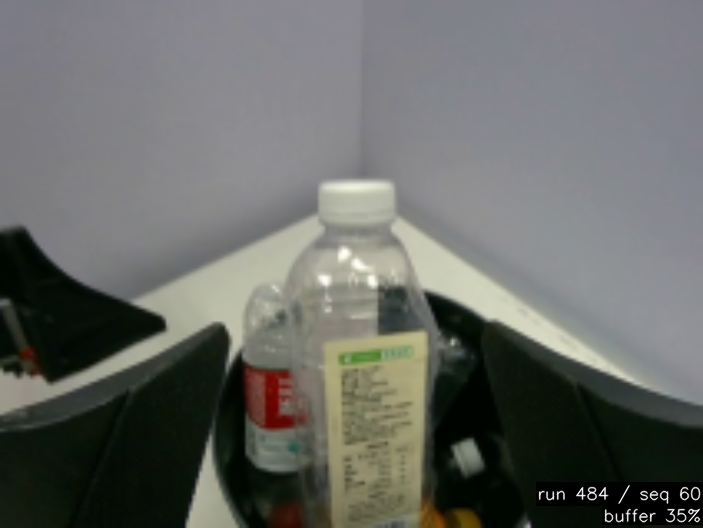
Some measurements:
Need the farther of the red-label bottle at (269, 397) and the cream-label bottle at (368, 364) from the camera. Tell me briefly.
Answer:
The farther one is the red-label bottle.
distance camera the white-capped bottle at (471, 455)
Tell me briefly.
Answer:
Around 0.396 m.
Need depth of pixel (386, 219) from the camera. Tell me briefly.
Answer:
The camera is 0.220 m from pixel (386, 219).
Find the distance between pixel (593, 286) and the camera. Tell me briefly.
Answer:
Roughly 0.622 m.
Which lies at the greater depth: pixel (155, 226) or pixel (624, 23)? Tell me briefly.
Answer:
I'd go with pixel (155, 226).
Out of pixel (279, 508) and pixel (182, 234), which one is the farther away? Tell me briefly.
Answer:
Pixel (182, 234) is the more distant one.
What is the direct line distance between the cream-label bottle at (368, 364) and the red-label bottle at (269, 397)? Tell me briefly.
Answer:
Close to 0.110 m.
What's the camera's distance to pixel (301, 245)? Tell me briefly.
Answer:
Estimated at 0.810 m.
